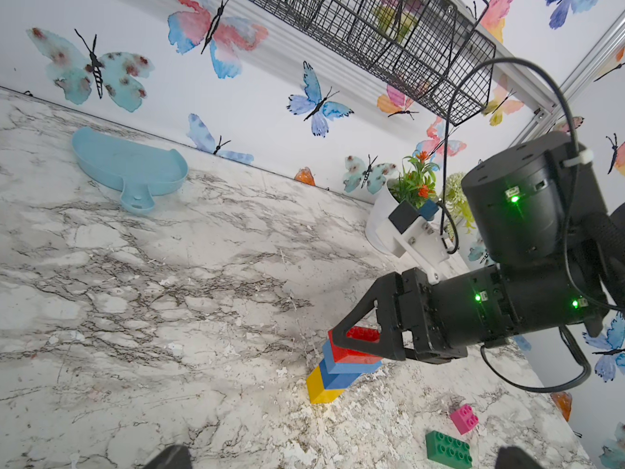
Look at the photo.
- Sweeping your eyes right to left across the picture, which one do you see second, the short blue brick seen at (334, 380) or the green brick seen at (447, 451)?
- the short blue brick
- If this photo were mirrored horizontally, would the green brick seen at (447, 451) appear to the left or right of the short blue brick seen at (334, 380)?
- left
